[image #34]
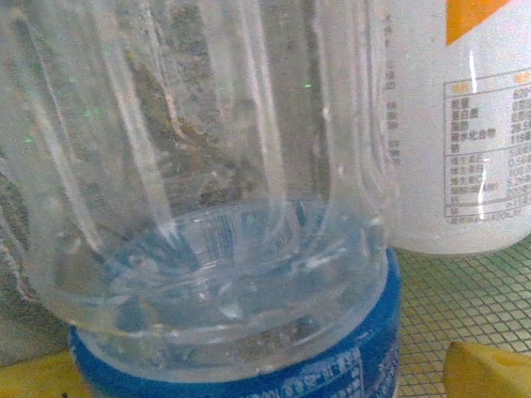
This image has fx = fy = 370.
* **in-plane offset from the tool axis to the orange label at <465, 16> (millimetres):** right by 42, then up by 79
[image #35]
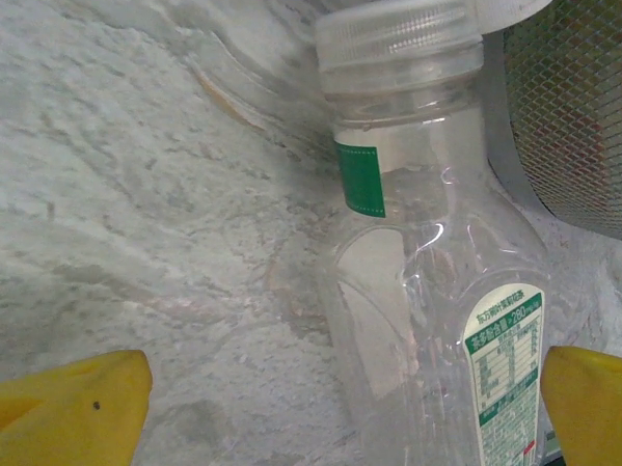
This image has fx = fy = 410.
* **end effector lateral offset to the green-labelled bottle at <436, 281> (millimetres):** right by 23
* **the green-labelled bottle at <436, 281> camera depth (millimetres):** 102
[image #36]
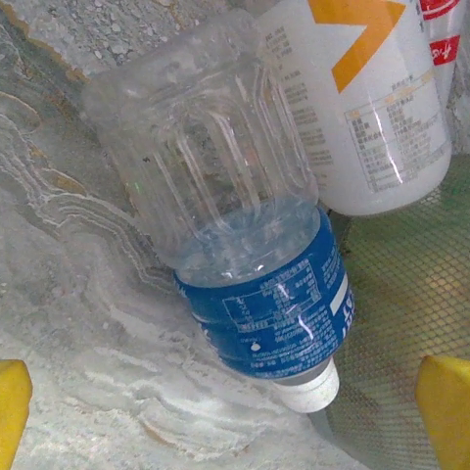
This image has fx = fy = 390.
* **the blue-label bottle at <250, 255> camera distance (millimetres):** 122
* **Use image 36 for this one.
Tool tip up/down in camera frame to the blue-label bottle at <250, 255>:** up
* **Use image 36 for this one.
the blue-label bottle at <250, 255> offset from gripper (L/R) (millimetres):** right by 9
